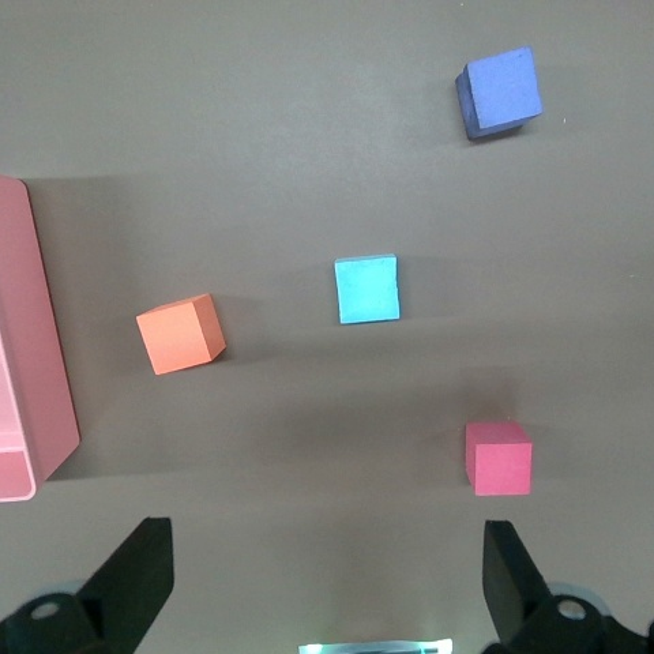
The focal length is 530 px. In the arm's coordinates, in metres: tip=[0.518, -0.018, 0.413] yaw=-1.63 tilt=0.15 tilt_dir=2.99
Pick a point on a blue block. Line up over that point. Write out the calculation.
Blue block: at (497, 87)
Spot straight below the gripper: (358, 308)
Gap right in the image: about 0.128 m
Gap up in the image: about 0.199 m
Image right, in the arm's axes = (cos(yaw), sin(yaw)) = (cos(-1.63), sin(-1.63)) = (-0.059, -0.998)
Image up, in the arm's axes = (-sin(yaw), cos(yaw)) = (0.998, -0.059)
Move = gap right * image right + gap up * image up = 0.128 * (-0.059, -0.998) + 0.199 * (0.998, -0.059) = (0.191, -0.139) m
Goal = tip + move = (0.518, -0.018) + (0.191, -0.139) = (0.709, -0.157) m
Length of the move = sqrt(0.191^2 + (-0.139)^2) = 0.236 m
Lined up already (within 0.02 m)? 0.236 >= 0.02, so no
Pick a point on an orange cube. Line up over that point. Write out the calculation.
Orange cube: at (183, 334)
Spot straight below the gripper: (358, 308)
Gap right in the image: about -0.173 m
Gap up in the image: about -0.023 m
Image right, in the arm's axes = (cos(yaw), sin(yaw)) = (cos(-1.63), sin(-1.63)) = (-0.059, -0.998)
Image up, in the arm's axes = (-sin(yaw), cos(yaw)) = (0.998, -0.059)
Move = gap right * image right + gap up * image up = -0.173 * (-0.059, -0.998) + (-0.023) * (0.998, -0.059) = (-0.013, 0.174) m
Goal = tip + move = (0.518, -0.018) + (-0.013, 0.174) = (0.505, 0.156) m
Length of the move = sqrt((-0.013)^2 + 0.174^2) = 0.174 m
Lined up already (within 0.02 m)? 0.174 >= 0.02, so no
